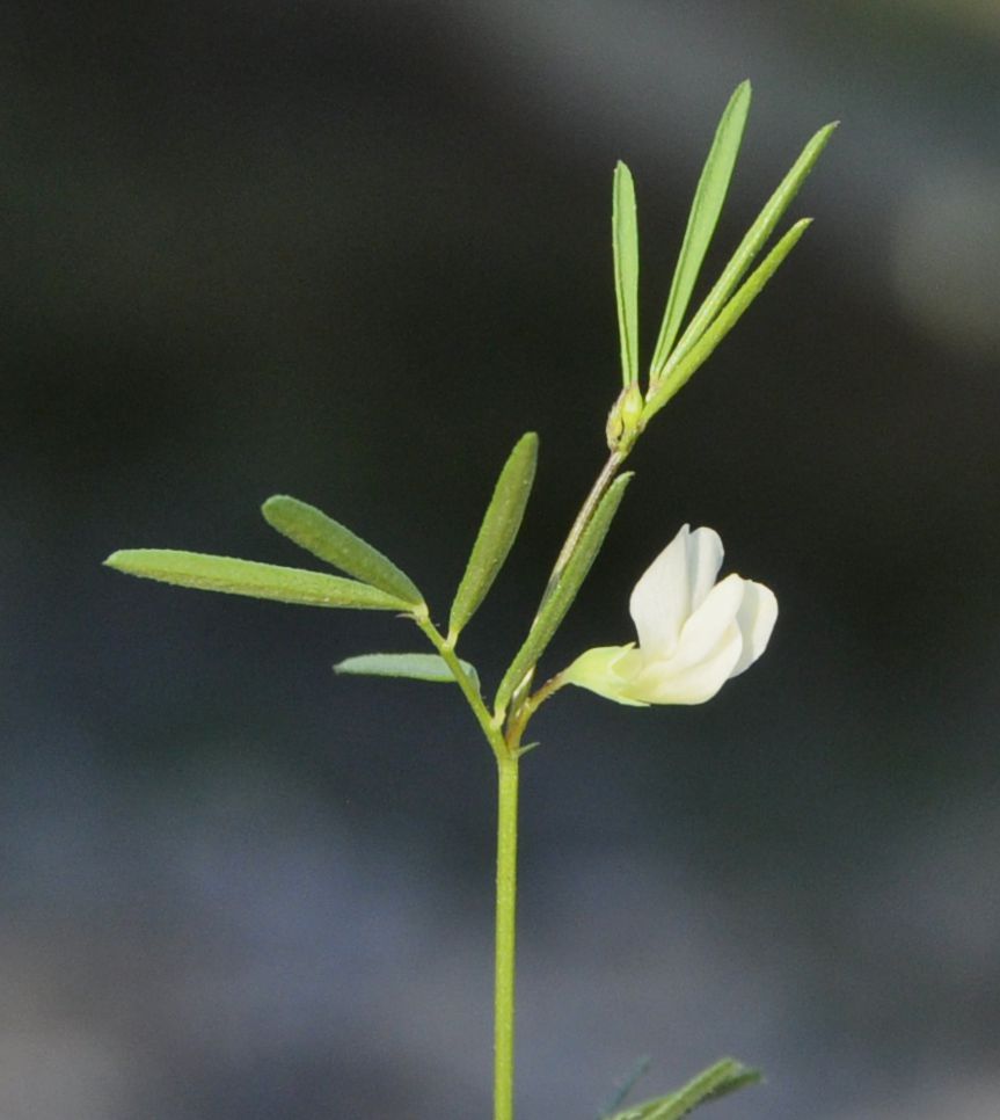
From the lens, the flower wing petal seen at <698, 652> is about 9.6 centimetres away.
